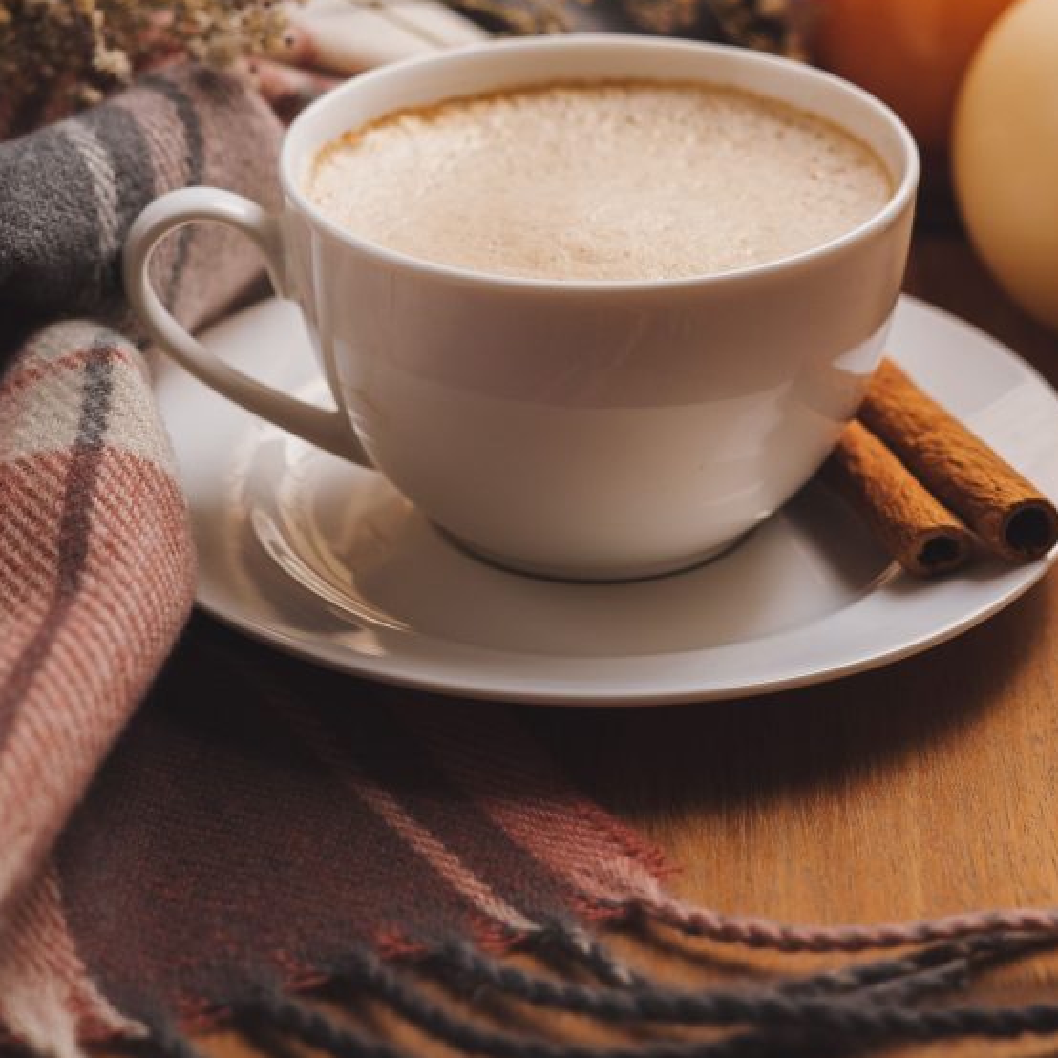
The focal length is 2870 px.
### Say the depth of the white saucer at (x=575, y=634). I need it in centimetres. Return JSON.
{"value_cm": 45.8}

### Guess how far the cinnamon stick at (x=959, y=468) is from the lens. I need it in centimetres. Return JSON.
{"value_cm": 48.1}

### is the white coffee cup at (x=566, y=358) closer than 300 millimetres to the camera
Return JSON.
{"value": false}

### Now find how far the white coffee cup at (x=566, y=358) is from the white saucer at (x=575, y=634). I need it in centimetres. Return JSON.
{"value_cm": 5.1}

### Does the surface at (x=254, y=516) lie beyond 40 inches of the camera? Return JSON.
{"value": false}

